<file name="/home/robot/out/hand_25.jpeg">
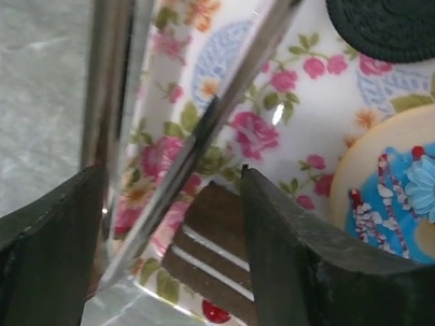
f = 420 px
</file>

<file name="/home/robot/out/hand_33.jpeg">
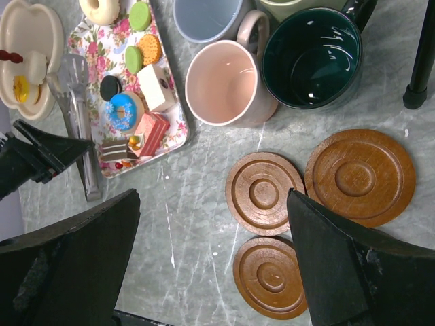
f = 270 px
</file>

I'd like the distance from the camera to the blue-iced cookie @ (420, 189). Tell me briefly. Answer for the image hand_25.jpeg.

118 mm.

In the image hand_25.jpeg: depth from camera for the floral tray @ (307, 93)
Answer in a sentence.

The depth is 153 mm.

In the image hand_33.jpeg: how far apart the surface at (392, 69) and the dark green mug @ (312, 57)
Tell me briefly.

Somewhere around 83 mm.

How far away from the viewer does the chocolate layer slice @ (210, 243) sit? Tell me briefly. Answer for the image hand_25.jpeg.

About 162 mm.

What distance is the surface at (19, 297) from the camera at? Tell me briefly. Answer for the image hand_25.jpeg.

75 mm or so.

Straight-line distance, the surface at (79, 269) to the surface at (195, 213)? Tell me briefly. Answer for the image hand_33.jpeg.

Around 331 mm, point to point.

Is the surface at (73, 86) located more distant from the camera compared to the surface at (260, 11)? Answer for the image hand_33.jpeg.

Yes

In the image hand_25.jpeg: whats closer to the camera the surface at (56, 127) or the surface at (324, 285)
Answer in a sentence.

The surface at (324, 285) is nearer the lens.

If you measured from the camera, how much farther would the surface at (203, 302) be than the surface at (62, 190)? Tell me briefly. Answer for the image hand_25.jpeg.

Around 79 mm deeper.

